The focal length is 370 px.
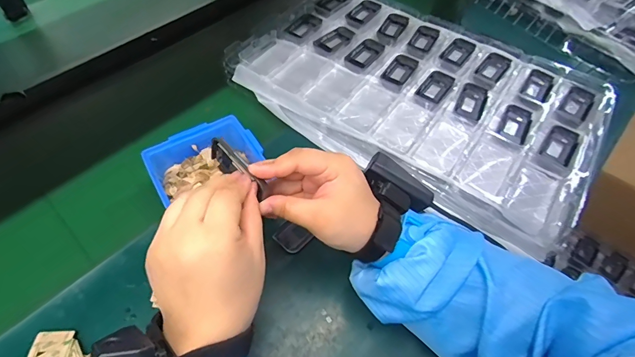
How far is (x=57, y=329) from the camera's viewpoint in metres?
0.37

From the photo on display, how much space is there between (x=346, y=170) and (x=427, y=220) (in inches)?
3.80

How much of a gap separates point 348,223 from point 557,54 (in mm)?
578

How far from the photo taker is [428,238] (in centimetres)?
33.0

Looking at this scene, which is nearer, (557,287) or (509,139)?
(557,287)

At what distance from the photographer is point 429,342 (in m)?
0.38

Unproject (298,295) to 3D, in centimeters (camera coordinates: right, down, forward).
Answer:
(-2.1, 12.7, 40.9)

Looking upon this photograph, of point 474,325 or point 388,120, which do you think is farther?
point 388,120

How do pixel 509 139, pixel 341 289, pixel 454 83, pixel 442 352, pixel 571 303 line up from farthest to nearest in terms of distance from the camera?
pixel 454 83 → pixel 509 139 → pixel 341 289 → pixel 442 352 → pixel 571 303

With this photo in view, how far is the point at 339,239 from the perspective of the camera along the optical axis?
328 millimetres

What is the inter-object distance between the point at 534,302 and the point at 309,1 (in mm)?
555

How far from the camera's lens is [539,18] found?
0.68 metres

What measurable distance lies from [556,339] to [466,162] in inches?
8.61

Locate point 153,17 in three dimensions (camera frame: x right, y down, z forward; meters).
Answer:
(-0.417, -0.408, 0.902)

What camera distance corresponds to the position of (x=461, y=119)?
50.5 centimetres

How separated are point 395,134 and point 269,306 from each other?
0.27m

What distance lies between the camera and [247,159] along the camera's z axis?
1.512ft

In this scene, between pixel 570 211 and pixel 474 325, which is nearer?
pixel 474 325

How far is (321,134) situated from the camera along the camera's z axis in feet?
1.69

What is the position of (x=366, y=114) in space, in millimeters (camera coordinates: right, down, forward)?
(67, -89, 511)

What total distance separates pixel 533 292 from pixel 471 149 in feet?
0.61

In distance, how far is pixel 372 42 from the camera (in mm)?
588

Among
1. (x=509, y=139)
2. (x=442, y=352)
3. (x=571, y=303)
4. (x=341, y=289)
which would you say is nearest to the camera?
(x=571, y=303)
